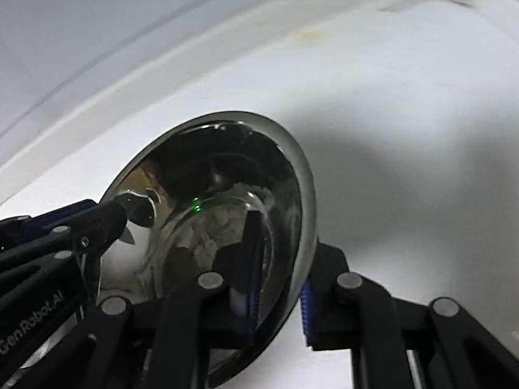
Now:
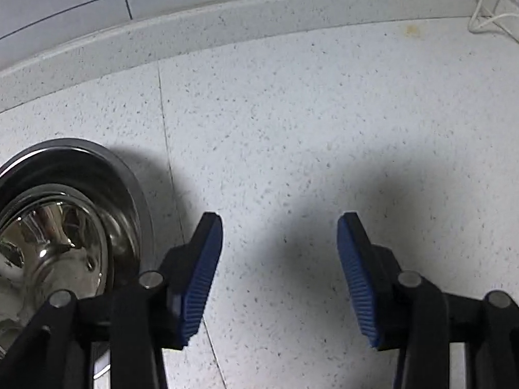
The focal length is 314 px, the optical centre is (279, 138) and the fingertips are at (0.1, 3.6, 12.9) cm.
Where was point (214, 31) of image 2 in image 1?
[119, 107]
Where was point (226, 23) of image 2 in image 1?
[125, 99]
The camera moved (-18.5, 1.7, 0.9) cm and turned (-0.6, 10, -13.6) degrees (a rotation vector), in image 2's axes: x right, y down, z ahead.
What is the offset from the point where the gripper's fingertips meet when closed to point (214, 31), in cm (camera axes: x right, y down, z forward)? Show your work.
In image 1: (119, 107)
Lens distortion: too large to triangulate
Estimated depth ≈ 33.2 cm
Right of the camera ≈ -7.3 cm
Down from the camera ≈ -12.0 cm
From the fingertips = (right, down, depth) − fingertips = (-7.3, -12.0, 33.2) − (0.1, 3.6, 12.9) = (-7.4, -15.6, 20.3) cm
Between the fingers? no
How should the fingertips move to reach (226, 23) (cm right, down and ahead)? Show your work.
In image 1: (125, 99)
Lens distortion: too large to triangulate
Estimated depth ≈ 33.0 cm
Right of the camera ≈ -5.9 cm
Down from the camera ≈ -12.8 cm
From the fingertips = (right, down, depth) − fingertips = (-5.9, -12.8, 33.0) − (0.1, 3.6, 12.9) = (-6.0, -16.4, 20.1) cm
Between the fingers? no
